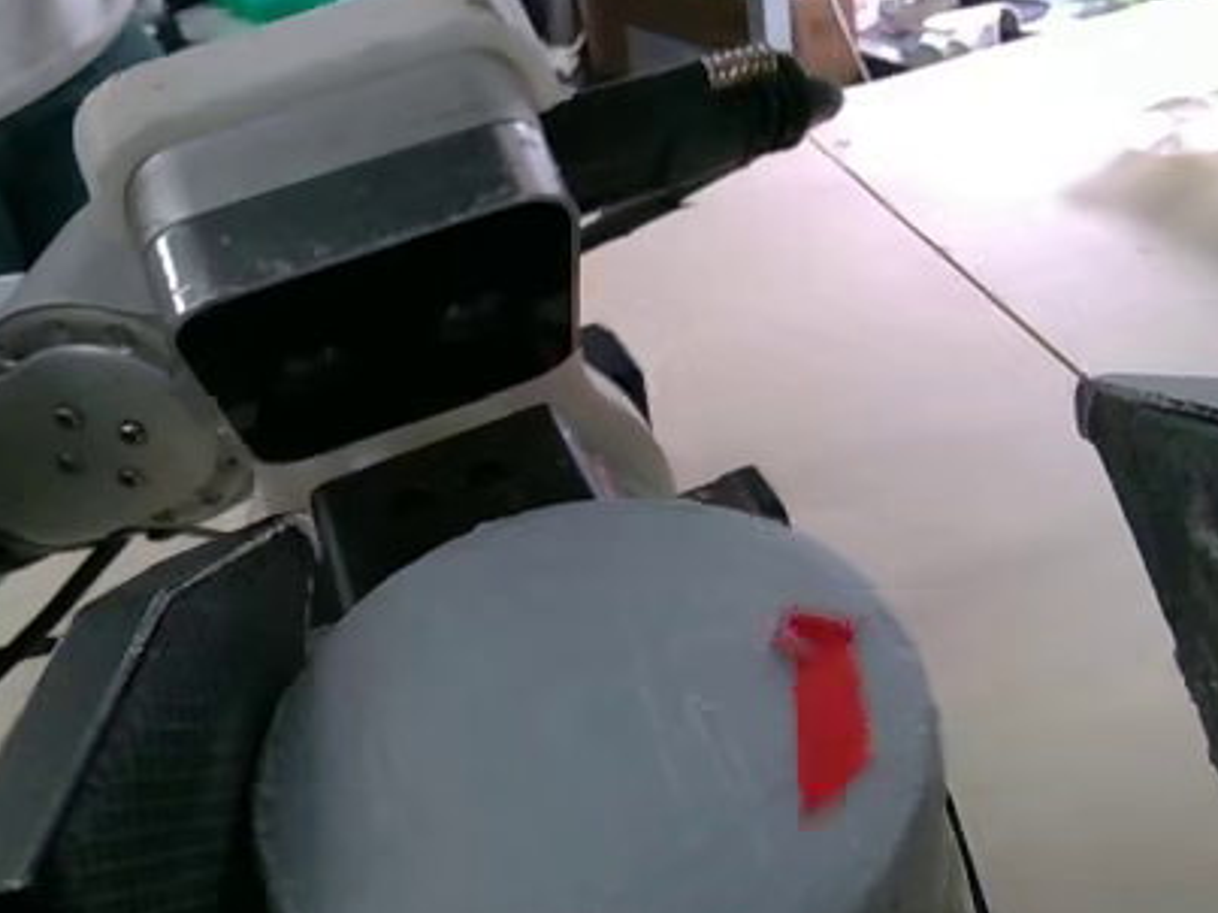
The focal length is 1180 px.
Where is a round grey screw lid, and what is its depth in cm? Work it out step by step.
Location: (605, 766)
Edges: (258, 845), (937, 732)
Size in pixels = sqrt((937 - 258)^2 + (845 - 732)^2) = 688 px
Actual size ≈ 4.6 cm
Depth = focal length * actual size / size in pixels = 1180 * 4.6 / 688 = 7.9 cm
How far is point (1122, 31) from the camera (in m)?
0.60
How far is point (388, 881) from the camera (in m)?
0.08
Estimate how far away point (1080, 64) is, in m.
0.58
